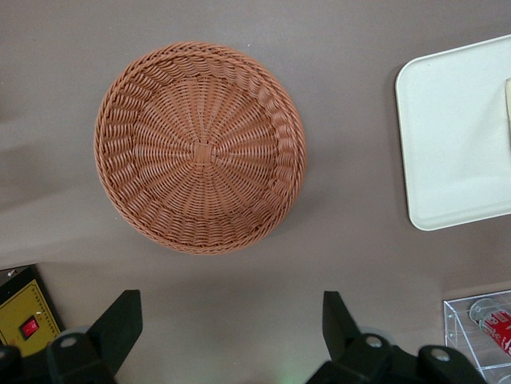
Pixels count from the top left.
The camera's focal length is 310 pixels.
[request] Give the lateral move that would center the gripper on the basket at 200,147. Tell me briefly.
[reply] About 7.0 cm left, I think.
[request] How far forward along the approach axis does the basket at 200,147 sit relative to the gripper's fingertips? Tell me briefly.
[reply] 31.0 cm along the approach axis.
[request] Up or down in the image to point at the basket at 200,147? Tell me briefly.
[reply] In the picture, up.
